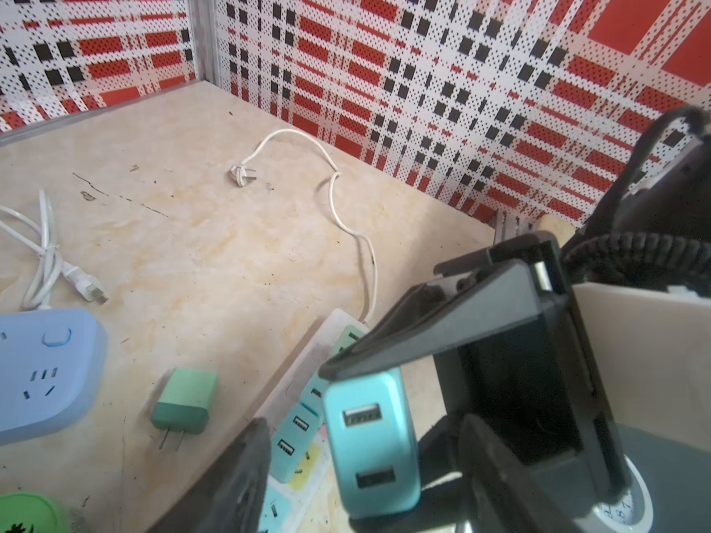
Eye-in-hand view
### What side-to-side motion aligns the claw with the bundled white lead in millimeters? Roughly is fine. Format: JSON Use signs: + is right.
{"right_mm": -336}

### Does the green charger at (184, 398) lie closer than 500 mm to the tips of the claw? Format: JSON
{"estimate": true}

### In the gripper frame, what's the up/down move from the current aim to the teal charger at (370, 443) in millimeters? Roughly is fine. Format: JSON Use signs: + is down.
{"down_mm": 2}

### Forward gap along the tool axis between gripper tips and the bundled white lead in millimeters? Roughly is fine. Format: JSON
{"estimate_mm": 227}

